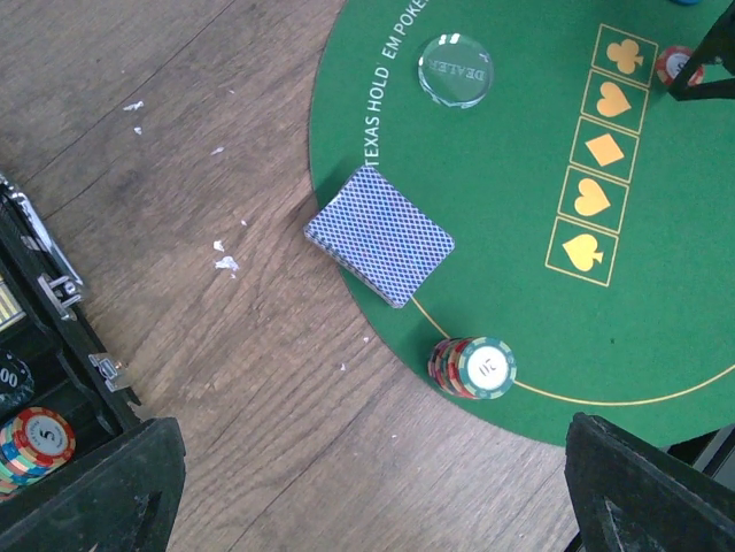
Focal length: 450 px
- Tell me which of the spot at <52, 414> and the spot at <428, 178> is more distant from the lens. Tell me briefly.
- The spot at <428, 178>, by depth.
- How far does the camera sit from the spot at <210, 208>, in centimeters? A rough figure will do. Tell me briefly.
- 33 centimetres or so.
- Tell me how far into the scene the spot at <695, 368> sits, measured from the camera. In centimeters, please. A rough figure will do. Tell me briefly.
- Roughly 36 centimetres from the viewpoint.
